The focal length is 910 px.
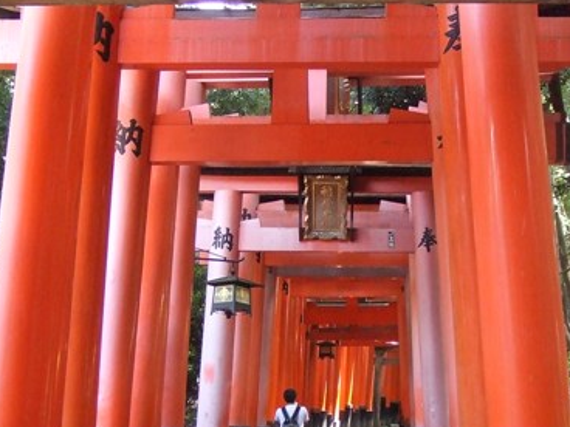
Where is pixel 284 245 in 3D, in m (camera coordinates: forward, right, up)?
(15.30, -0.01, -0.54)

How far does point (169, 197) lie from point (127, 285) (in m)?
2.43

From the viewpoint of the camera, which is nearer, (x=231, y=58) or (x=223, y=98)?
(x=231, y=58)

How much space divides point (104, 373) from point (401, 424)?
16291 mm

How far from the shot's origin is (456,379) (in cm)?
665

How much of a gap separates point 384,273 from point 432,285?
7.21m

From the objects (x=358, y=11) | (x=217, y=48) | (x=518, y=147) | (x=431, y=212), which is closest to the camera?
(x=518, y=147)

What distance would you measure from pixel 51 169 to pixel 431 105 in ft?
12.6

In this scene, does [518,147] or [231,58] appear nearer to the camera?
[518,147]

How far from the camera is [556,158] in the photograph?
836 cm

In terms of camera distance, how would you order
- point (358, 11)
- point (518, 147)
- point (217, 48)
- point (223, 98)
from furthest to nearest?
point (223, 98) → point (358, 11) → point (217, 48) → point (518, 147)

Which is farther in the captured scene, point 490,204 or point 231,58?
point 231,58

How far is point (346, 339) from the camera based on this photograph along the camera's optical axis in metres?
30.8

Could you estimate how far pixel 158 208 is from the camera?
397 inches

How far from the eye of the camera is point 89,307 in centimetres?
675

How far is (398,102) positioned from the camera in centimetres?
1712

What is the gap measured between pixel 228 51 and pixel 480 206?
3298 mm

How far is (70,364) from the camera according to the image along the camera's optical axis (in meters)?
6.60

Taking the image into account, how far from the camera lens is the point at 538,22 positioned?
25.4 feet

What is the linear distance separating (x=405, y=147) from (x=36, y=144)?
4.64m

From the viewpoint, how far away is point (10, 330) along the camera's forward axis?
5.46 m

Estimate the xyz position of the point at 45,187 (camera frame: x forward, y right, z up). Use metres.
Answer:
(5.71, -1.48, 0.15)

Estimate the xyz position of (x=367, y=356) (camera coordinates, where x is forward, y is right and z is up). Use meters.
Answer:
(41.82, 3.86, -6.68)
